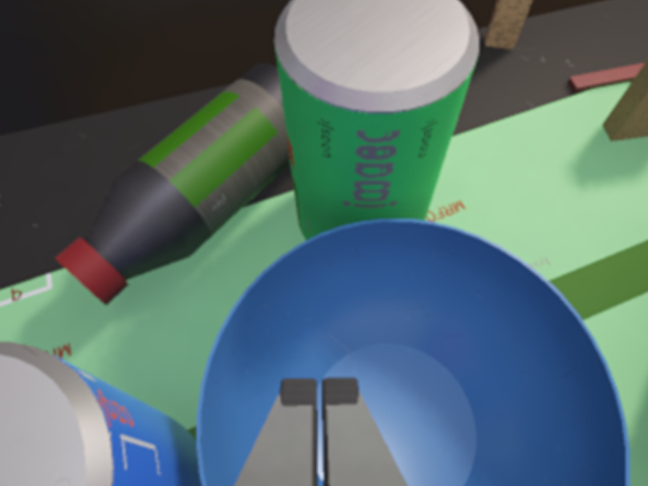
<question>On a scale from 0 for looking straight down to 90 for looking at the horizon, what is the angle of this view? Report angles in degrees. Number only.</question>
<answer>27</answer>
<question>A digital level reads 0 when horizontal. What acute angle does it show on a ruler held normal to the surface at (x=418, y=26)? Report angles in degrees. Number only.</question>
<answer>90</answer>
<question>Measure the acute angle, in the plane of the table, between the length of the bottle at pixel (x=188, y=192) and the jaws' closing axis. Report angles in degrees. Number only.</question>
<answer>49</answer>
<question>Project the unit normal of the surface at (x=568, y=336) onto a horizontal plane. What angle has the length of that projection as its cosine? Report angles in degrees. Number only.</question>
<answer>4</answer>
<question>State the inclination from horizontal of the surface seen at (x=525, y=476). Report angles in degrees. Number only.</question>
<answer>45</answer>
